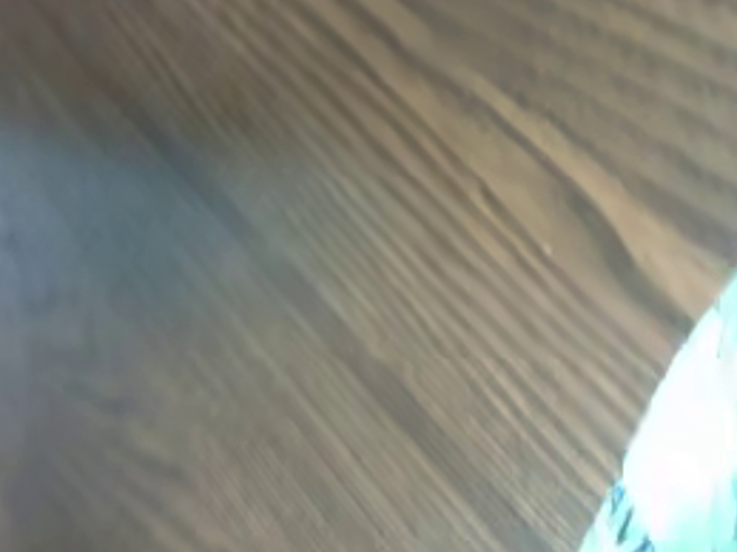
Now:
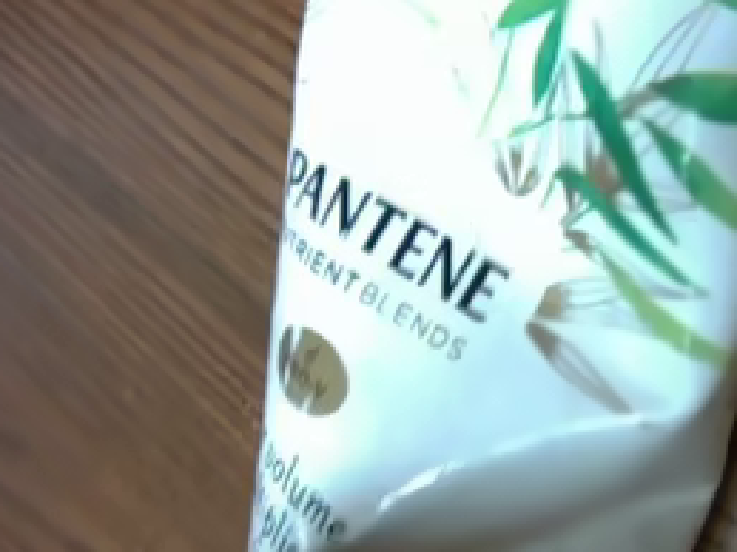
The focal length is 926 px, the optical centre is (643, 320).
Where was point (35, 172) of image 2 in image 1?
[345, 379]
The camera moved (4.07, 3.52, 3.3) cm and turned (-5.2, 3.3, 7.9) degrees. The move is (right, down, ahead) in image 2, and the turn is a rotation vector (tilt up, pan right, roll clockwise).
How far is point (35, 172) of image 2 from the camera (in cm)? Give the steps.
In image 1: (345, 379)
Lens distortion: small
Without the rotation = (345, 379) rotated by (5.2, -3.3, -7.9) degrees = (292, 340)
Disparity in x = 292 - 35 = 257 px
Pixels from centre = 292 - 643 = -351 px
Depth = (focal length * move right - pixels from centre * move ahead) / disparity = (926 * 4.07 - (-351) * 3.3) / 257 = (3768.82 - (-1158.3)) / 257 = 4927.12 / 257 = 19.2 cm
